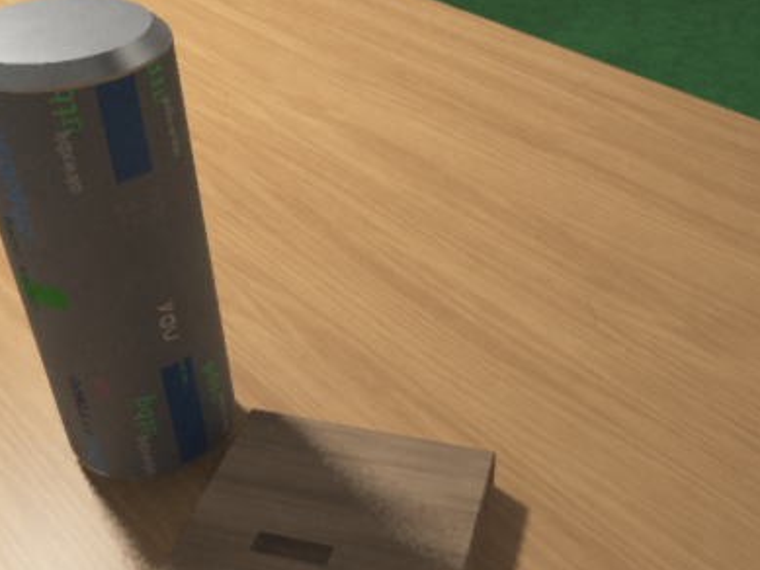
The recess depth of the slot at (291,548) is 5 millimeters.
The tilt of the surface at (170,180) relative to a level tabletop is 90°.
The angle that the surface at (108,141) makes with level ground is 90°.
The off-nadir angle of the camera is 54°.
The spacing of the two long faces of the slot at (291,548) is 7 millimeters.
